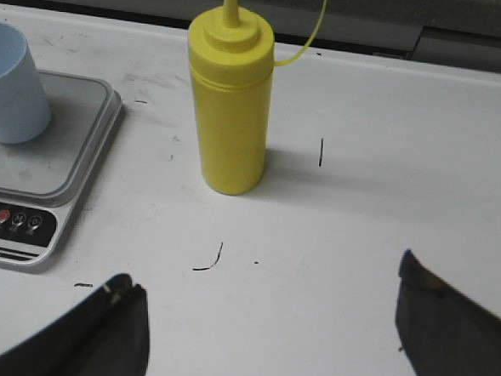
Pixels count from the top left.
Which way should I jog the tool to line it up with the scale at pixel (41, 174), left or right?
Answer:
left
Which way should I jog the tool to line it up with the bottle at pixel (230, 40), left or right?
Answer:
left
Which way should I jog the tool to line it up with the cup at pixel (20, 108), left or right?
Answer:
left
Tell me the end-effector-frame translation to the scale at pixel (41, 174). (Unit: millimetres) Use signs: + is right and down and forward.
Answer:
[-198, 50, 251]
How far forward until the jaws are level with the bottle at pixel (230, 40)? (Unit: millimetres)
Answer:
194
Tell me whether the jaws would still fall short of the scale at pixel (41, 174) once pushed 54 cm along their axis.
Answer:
No.
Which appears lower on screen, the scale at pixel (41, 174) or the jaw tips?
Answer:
The jaw tips.
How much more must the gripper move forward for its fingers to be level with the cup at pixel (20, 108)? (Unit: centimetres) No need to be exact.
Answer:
25
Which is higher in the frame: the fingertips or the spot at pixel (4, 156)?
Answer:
The spot at pixel (4, 156).
